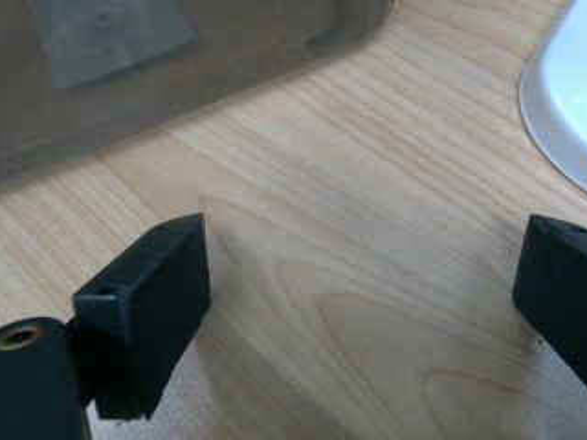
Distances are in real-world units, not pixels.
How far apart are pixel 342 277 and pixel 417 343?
0.024m

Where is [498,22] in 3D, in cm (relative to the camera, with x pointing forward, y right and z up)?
(14.5, 7.8, 7.5)

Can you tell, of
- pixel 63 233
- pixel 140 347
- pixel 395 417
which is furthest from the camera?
pixel 63 233

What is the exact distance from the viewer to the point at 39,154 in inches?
5.00

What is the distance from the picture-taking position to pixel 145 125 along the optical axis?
13.3 centimetres

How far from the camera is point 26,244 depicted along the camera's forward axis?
0.116 metres

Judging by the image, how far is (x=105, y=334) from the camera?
0.202 feet

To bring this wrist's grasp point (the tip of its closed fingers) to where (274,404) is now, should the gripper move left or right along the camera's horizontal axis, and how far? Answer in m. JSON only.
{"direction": "left", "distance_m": 0.021}

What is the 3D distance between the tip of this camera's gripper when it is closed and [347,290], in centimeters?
1.6

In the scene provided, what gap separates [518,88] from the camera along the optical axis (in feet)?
0.424

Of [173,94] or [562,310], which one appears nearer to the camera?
[562,310]

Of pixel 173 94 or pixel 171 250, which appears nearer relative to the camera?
pixel 171 250

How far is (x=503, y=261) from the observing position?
0.333 feet

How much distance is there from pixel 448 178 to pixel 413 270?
1.25 inches

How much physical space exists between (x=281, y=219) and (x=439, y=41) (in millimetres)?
92

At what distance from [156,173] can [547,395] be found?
119 millimetres

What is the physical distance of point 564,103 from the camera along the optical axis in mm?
111

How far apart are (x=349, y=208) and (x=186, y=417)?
6.6cm

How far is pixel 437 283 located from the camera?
0.100 m

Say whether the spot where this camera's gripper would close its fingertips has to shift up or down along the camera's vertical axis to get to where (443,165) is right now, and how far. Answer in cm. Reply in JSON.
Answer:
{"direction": "up", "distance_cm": 2.3}

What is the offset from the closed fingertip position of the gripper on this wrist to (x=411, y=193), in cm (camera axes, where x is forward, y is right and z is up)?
(0.2, 1.7, 1.4)

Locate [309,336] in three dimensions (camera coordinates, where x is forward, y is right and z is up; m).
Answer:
(0.097, 0.004, -0.028)

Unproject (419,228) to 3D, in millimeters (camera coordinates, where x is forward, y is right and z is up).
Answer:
(108, 35, -2)

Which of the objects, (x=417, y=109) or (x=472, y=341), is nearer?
(x=472, y=341)

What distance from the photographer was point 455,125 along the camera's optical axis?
0.124 m

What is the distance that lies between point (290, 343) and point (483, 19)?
13.9cm

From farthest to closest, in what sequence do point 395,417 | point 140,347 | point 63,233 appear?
point 63,233
point 395,417
point 140,347
